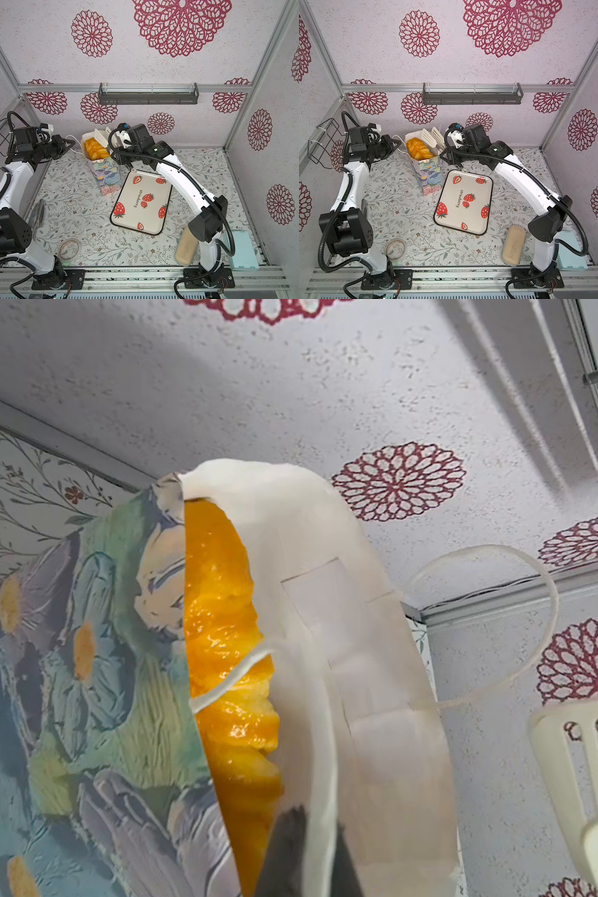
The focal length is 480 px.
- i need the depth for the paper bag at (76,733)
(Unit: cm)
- ~18.1 cm.
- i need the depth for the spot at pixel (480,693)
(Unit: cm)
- ~94.7 cm.
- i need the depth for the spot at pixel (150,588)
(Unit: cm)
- ~15.0 cm.
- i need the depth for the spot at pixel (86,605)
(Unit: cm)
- ~17.6 cm.
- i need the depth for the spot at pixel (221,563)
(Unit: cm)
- ~21.0 cm.
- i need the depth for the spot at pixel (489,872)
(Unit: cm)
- ~91.4 cm.
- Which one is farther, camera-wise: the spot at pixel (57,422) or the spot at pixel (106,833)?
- The spot at pixel (57,422).
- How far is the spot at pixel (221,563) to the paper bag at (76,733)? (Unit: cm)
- ~8.1 cm.
